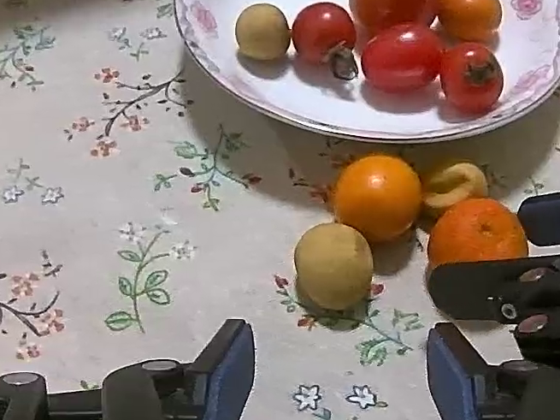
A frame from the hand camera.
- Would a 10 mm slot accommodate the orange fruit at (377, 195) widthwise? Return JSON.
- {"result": false}
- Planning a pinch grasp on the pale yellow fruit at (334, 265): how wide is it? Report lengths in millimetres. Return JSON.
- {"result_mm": 26}
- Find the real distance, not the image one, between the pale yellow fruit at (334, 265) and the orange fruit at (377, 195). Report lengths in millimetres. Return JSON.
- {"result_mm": 30}
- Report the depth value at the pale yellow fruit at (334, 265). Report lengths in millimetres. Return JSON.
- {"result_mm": 212}
